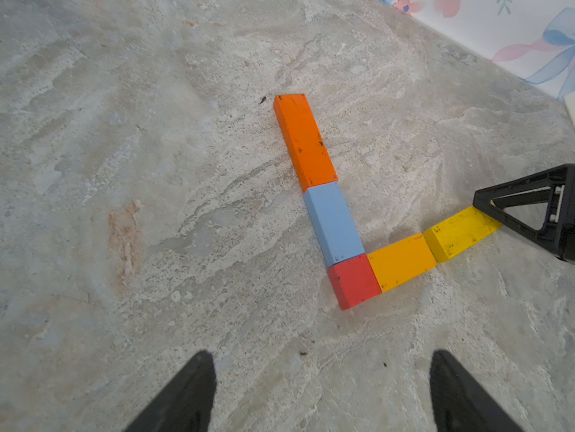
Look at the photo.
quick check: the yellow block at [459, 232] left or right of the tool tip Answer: Right.
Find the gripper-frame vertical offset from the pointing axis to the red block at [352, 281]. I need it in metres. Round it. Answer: The up/down move of the end effector in its own frame that lines it up with the red block at [352, 281] is 0.07 metres down.
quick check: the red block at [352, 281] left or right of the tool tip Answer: Right.
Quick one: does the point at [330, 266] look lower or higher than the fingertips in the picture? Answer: The point at [330, 266] is higher in the picture.
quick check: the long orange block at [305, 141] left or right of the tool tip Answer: Left.
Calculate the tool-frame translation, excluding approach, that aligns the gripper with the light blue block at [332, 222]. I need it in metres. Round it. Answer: Aligning the claw with the light blue block at [332, 222] in the tool frame takes 0.01 metres right and 0.05 metres down.
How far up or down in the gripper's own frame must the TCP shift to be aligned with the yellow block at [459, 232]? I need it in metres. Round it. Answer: For the arm to point straight at the yellow block at [459, 232], its up/down shift in gripper coordinates is 0.08 metres down.
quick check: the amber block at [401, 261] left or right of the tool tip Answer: Right.
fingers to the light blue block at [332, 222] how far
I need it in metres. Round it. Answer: Around 0.15 metres to the light blue block at [332, 222].
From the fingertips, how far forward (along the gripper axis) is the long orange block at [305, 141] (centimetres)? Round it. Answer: Close to 19 centimetres.
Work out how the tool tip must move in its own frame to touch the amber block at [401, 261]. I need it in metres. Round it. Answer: In the end effector's own frame, reaching the amber block at [401, 261] takes a move of 0.06 metres right, 0.08 metres down and 0.14 metres forward.
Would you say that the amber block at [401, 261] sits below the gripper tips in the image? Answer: No.
